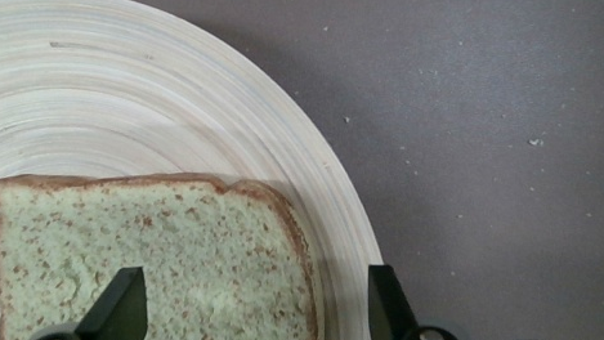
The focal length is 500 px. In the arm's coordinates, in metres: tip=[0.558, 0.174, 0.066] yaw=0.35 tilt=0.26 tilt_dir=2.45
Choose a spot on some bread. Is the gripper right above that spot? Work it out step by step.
Bread: at (222, 250)
Going straight down, the gripper lands at: (268, 268)
Error right in the image ≈ -0.019 m
Error up in the image ≈ 0.007 m
Image right, in the arm's axes = (cos(yaw), sin(yaw)) = (cos(0.35), sin(0.35)) = (0.939, 0.343)
Image up, in the arm's axes = (-sin(yaw), cos(yaw)) = (-0.343, 0.939)
Move = error right × image right + error up × image up = -0.019 × (0.939, 0.343) + 0.007 × (-0.343, 0.939) = (-0.020, 0.000) m
Goal = tip + move = (0.558, 0.174) + (-0.020, 0.000) = (0.538, 0.174) m
Distance to move = √((-0.020)² + 0.000²) = 0.02000 m
Lined up (within 0.02 m)? 0.02000 ≥ 0.02, so no
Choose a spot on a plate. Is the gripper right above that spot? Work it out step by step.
Plate: at (47, 81)
Going straight down, the gripper lands at: (268, 268)
Error right in the image ≈ -0.105 m
Error up in the image ≈ 0.078 m
Image right, in the arm's axes = (cos(yaw), sin(yaw)) = (cos(0.35), sin(0.35)) = (0.939, 0.343)
Image up, in the arm's axes = (-sin(yaw), cos(yaw)) = (-0.343, 0.939)
Move = error right × image right + error up × image up = -0.105 × (0.939, 0.343) + 0.078 × (-0.343, 0.939) = (-0.125, 0.037) m
Goal = tip + move = (0.558, 0.174) + (-0.125, 0.037) = (0.433, 0.211) m
Distance to move = √((-0.125)² + 0.037²) = 0.130 m
Lined up (within 0.02 m)? 0.130 ≥ 0.02, so no
